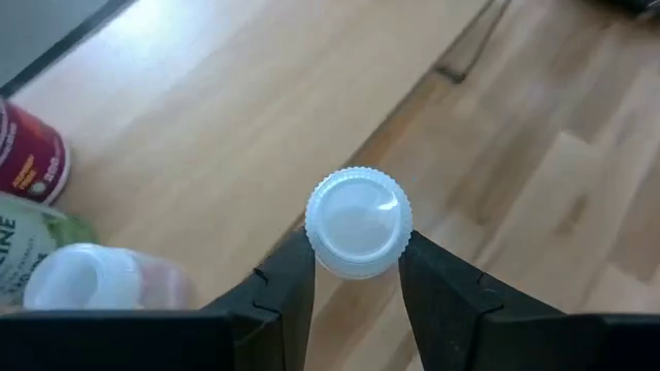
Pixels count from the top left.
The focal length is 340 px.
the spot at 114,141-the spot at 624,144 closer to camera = the spot at 114,141
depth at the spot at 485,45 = 40.1 centimeters
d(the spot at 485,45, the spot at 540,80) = 7.6 centimeters
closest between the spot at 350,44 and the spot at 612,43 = the spot at 350,44
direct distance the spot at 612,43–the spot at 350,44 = 37.4 centimeters
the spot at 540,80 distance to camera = 38.2 centimeters
